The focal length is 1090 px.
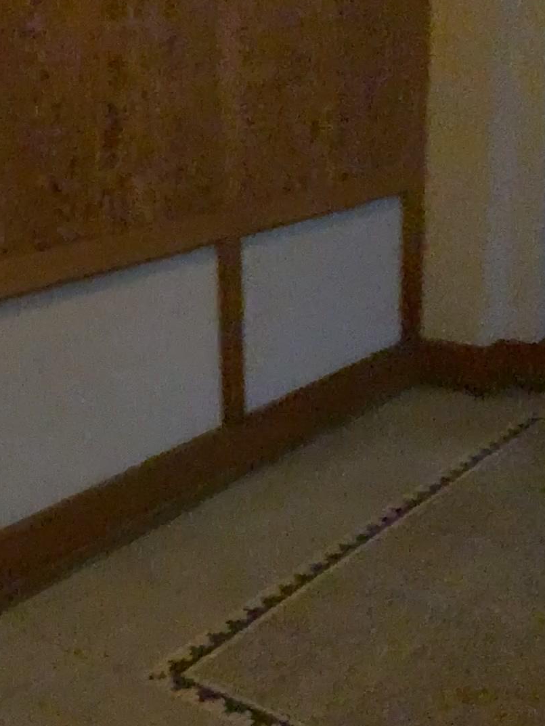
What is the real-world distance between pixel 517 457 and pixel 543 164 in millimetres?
1369

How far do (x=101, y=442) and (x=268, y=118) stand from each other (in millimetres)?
1259

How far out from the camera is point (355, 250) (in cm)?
433

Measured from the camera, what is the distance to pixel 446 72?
448cm

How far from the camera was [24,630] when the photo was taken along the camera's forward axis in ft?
9.47

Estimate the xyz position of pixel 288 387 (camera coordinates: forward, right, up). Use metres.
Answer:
(4.08, 0.06, -0.09)

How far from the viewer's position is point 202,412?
3680mm

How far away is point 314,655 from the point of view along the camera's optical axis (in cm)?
280

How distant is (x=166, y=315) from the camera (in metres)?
3.46

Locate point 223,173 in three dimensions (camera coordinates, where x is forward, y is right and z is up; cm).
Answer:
(354, -16, 62)

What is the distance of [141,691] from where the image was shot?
264 cm

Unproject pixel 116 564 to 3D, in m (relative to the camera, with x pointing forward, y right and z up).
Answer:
(3.26, -0.47, -0.61)

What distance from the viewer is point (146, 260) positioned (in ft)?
10.9

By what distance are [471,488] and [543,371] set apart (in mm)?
1233

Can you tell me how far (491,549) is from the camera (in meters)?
3.37
